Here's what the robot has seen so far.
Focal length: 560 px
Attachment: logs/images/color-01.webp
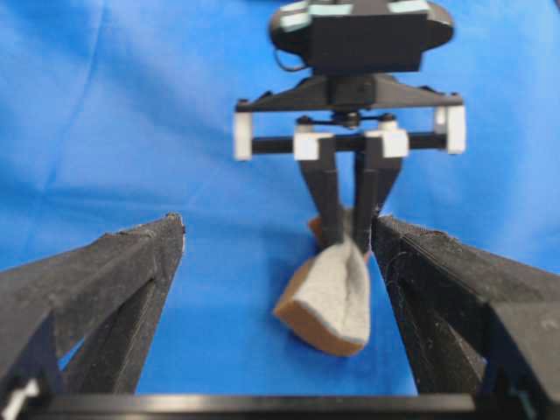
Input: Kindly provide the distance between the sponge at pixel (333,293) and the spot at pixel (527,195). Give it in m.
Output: roughly 0.208 meters
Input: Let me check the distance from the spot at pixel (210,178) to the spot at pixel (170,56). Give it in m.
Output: roughly 0.150 meters
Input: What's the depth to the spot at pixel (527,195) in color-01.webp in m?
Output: roughly 0.436 meters
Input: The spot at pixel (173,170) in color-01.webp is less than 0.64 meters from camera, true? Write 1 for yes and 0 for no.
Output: 1
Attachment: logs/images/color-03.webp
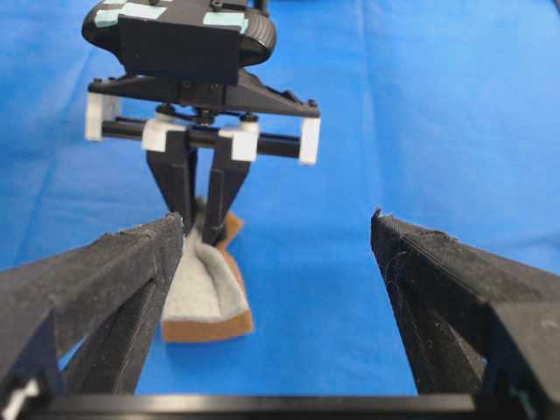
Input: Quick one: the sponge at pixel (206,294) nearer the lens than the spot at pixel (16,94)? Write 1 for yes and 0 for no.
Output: 1
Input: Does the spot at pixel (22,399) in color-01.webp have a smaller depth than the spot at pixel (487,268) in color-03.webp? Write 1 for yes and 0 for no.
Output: 1
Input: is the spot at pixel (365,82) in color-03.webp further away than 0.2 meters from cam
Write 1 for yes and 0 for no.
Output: 1
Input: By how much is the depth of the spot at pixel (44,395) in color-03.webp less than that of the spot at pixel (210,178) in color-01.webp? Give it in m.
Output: 0.351 meters
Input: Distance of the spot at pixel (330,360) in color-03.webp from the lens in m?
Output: roughly 0.355 meters
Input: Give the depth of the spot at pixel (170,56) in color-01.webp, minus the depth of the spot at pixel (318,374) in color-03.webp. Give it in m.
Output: 0.170 meters
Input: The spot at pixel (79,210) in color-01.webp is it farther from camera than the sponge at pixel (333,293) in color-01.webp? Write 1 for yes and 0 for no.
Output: 1
